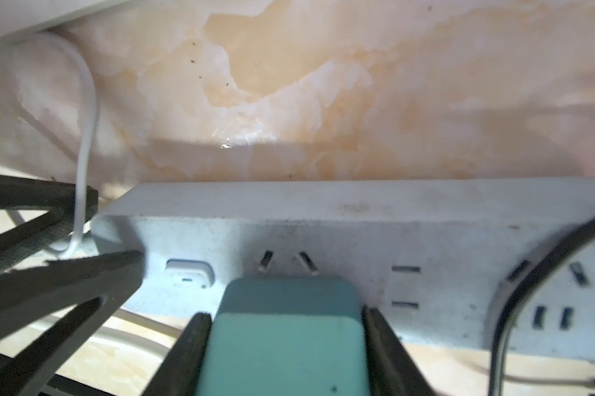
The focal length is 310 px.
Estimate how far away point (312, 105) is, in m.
0.11
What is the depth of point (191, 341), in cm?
7.9
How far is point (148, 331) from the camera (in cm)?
17.1
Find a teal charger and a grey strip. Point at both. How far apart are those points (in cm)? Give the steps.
Teal charger: at (280, 358), depth ≈ 7.6 cm
Grey strip: at (376, 223), depth ≈ 9.2 cm
Offset across the image ≈ 3.9 cm
Depth offset = 9.2 − 7.6 = 1.6 cm
Straight-line distance = √(offset across the image² + depth offset²) = √(3.9² + 1.6²) = 4.2 cm
